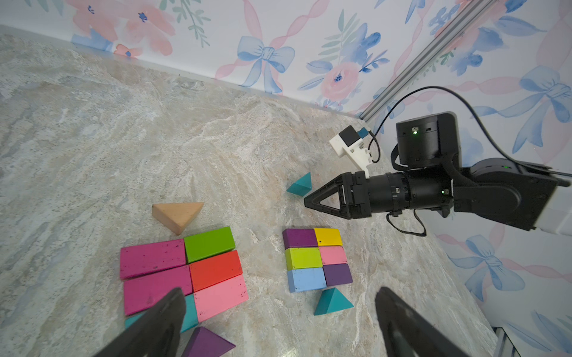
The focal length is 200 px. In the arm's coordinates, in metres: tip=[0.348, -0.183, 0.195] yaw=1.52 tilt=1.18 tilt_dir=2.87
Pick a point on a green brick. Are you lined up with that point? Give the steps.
Green brick: pixel (211, 243)
Going straight down, the gripper lands at: (205, 323)
Offset right in the picture ≈ -0.011 m, after correcting for the viewing angle (in raw pixels, the point is right of the landing spot)
Offset up in the picture ≈ 0.080 m
Picture right, in the arm's axes = (cos(yaw), sin(yaw)) = (cos(1.52), sin(1.52)) = (0.051, 0.999)
Picture up, in the arm's axes = (-sin(yaw), cos(yaw)) = (-0.999, 0.051)
Move = offset right × picture right + offset up × picture up = -0.011 × (0.051, 0.999) + 0.080 × (-0.999, 0.051) = (-0.080, -0.007) m
Target = tip + move = (0.348, -0.183) + (-0.080, -0.007) = (0.268, -0.190) m
Length of the move = √((-0.080)² + (-0.007)²) = 0.080 m
Lined up (within 0.02 m)? 0.080 ≥ 0.02, so no
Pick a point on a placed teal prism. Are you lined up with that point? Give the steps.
Placed teal prism: pixel (332, 303)
Going straight down, the gripper lands at: (205, 323)
Offset right in the picture ≈ 0.170 m
Offset up in the picture ≈ 0.029 m
Picture right, in the arm's axes = (cos(yaw), sin(yaw)) = (cos(1.52), sin(1.52)) = (0.051, 0.999)
Picture up, in the arm's axes = (-sin(yaw), cos(yaw)) = (-0.999, 0.051)
Move = offset right × picture right + offset up × picture up = 0.170 × (0.051, 0.999) + 0.029 × (-0.999, 0.051) = (-0.020, 0.171) m
Target = tip + move = (0.348, -0.183) + (-0.020, 0.171) = (0.328, -0.012) m
Length of the move = √((-0.020)² + 0.171²) = 0.172 m
Lined up (within 0.02 m)? 0.172 ≥ 0.02, so no
